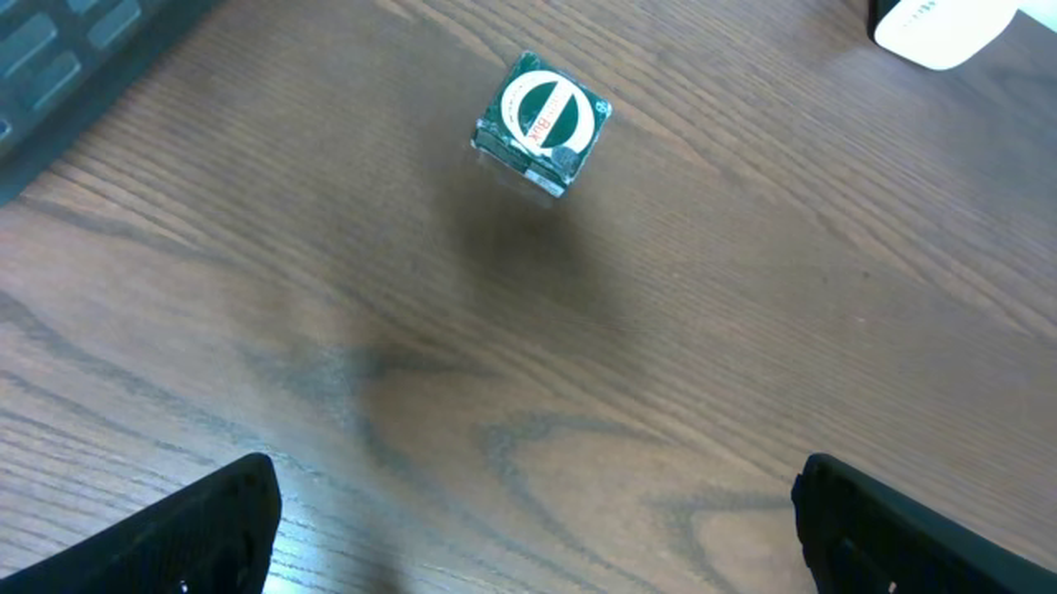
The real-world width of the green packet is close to 0.062 metres.
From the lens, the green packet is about 0.307 metres away.
